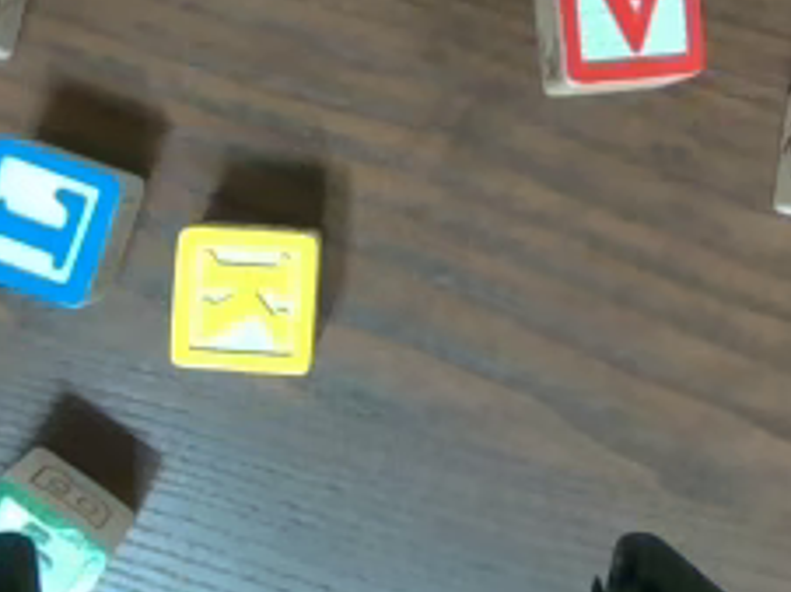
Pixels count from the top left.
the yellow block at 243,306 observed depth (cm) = 24.3
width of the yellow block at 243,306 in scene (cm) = 3.1
